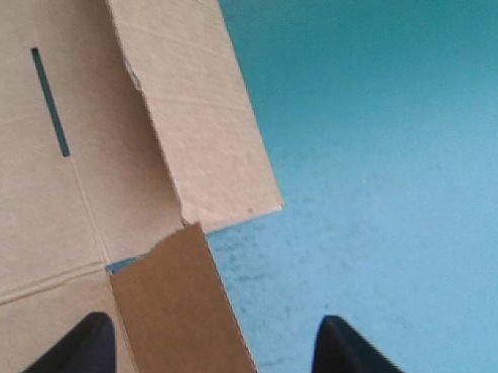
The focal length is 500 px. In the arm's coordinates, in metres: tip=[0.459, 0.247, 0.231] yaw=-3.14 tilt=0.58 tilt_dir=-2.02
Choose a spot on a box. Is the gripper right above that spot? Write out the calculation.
Box: at (68, 133)
Spot straight below the gripper: (144, 323)
Gap right in the picture ≈ -0.039 m
Gap up in the picture ≈ 0.093 m
Picture right, in the arm's axes = (cos(yaw), sin(yaw)) = (cos(-3.14), sin(-3.14)) = (-1.000, -0.002)
Picture up, in the arm's axes = (-sin(yaw), cos(yaw)) = (0.002, -1.000)
Move = gap right × picture right + gap up × picture up = -0.039 × (-1.000, -0.002) + 0.093 × (0.002, -1.000) = (0.039, -0.093) m
Target = tip + move = (0.459, 0.247) + (0.039, -0.093) = (0.498, 0.154) m
Distance to move = √(0.039² + (-0.093)²) = 0.101 m
Lined up (within 0.02 m)? 0.101 ≥ 0.02, so no
